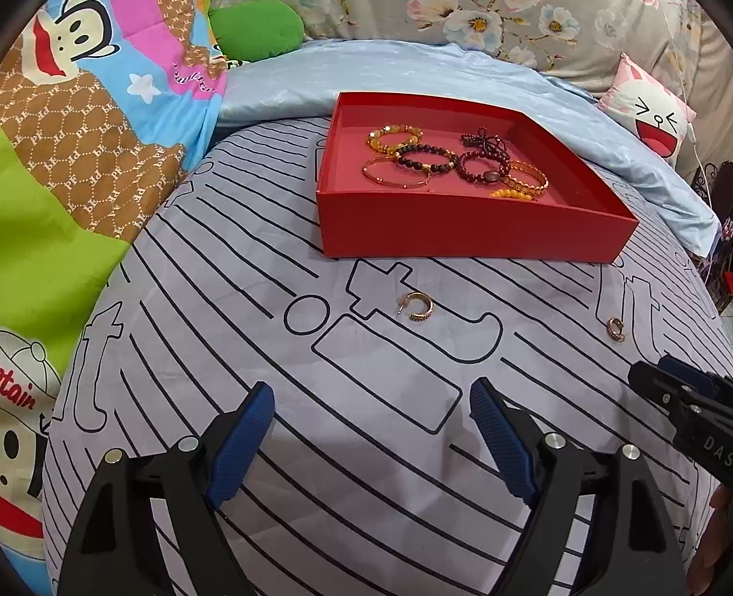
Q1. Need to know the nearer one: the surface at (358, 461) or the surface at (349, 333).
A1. The surface at (358, 461)

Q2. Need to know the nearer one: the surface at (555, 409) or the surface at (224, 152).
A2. The surface at (555, 409)

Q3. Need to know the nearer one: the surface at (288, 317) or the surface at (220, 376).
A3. The surface at (220, 376)

